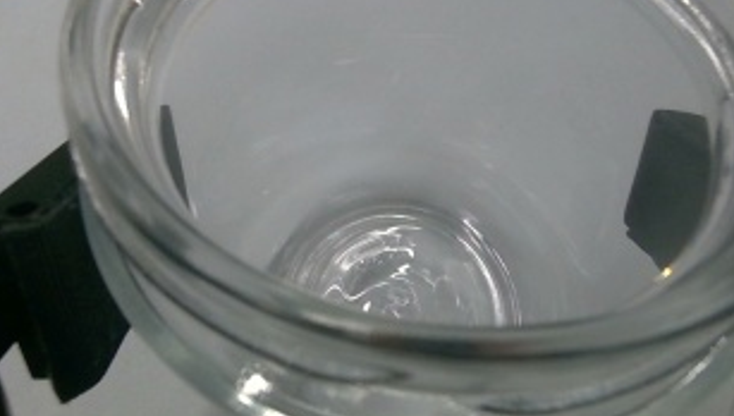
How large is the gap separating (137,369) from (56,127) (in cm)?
9.1

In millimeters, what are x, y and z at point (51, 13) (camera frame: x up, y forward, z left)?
(77, 201, 124)

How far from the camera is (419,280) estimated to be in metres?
0.129

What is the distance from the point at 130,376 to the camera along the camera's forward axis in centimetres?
14.0

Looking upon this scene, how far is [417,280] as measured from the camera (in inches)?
5.07

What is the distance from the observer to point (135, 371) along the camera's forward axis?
0.459 ft

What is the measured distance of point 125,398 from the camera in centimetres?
13.7

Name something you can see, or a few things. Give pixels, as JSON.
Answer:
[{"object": "jar", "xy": [443, 190]}]

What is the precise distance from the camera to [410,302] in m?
0.125

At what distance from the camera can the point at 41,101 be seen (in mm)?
182

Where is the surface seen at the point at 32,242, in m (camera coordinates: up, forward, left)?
(-0.004, 0.067, 0.043)

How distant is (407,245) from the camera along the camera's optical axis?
135 mm
